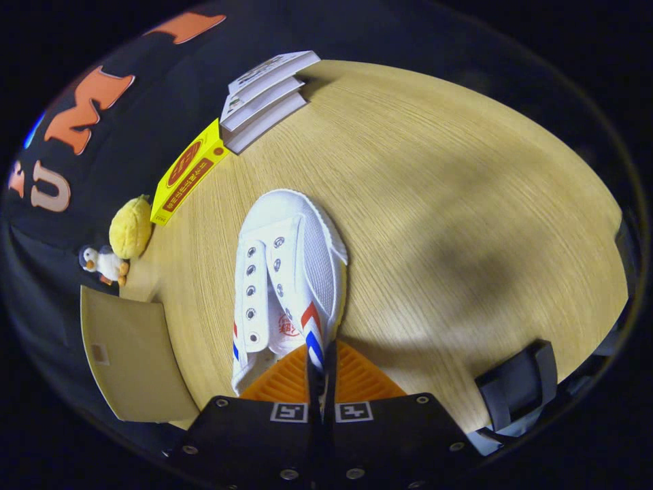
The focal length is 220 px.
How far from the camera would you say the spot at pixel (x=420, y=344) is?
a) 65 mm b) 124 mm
b)

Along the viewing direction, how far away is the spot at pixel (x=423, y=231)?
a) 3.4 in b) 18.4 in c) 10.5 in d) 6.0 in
d)

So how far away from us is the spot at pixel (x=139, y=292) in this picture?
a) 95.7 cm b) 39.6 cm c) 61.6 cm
b)

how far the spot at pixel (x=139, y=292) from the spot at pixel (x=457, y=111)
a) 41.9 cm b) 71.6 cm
b)

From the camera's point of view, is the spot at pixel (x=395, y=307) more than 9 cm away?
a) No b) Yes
b)

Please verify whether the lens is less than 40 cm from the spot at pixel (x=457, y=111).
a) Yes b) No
a)

